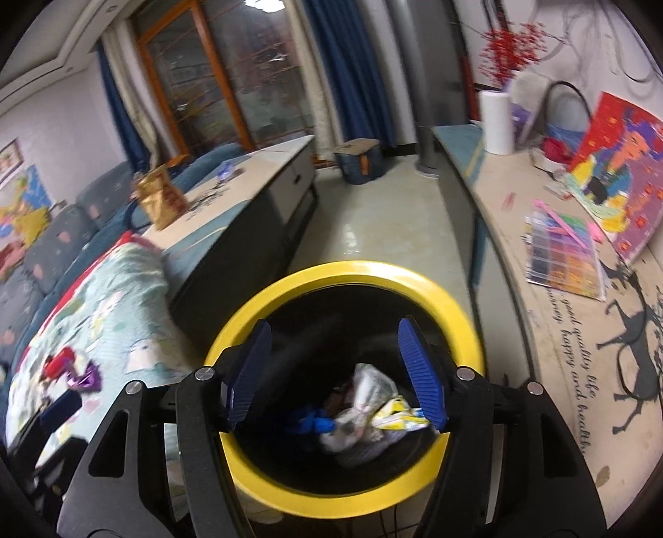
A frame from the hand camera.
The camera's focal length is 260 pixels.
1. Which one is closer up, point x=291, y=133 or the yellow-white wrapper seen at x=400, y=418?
yellow-white wrapper seen at x=400, y=418
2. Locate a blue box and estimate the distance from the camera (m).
x=359, y=159, 1.52 metres
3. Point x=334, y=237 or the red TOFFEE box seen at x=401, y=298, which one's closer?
No red TOFFEE box in this image
